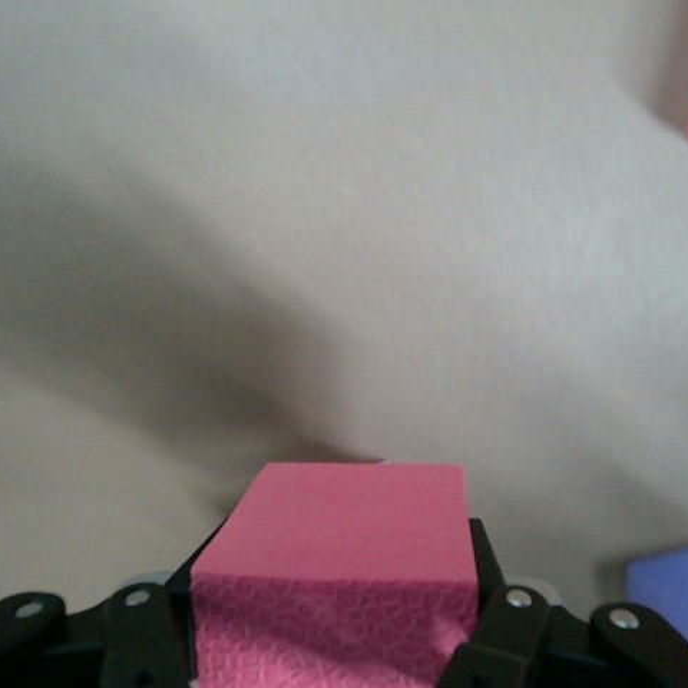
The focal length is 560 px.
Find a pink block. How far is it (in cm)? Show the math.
Position in the image: (336, 579)
Endpoints: (192, 575), (475, 575)
Span in pixels = 475 - 192 = 283 px
Physical span: about 5.9 cm
Depth = focal length * physical span / span in pixels = 560 * 5.9 / 283 = 11.7 cm
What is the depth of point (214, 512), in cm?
27.0
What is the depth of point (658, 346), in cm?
25.7
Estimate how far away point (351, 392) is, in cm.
25.5
